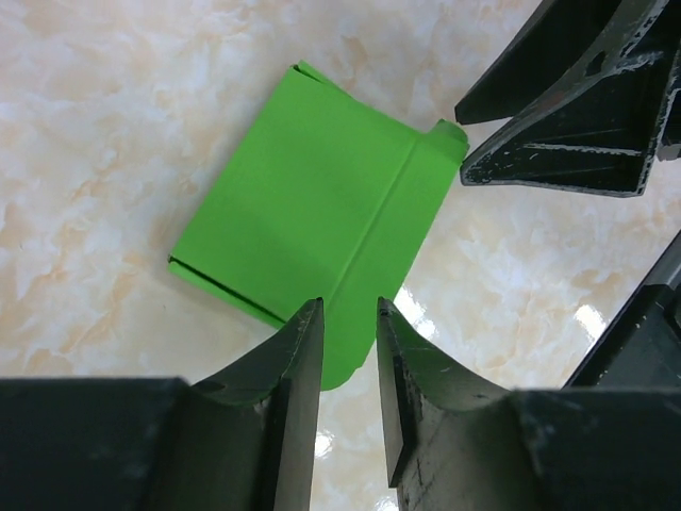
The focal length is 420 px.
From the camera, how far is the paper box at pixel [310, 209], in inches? 8
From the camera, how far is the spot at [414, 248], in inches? 8
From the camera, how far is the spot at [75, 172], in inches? 8
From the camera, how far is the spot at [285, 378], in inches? 3
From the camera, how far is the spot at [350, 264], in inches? 8
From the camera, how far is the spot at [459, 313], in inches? 11
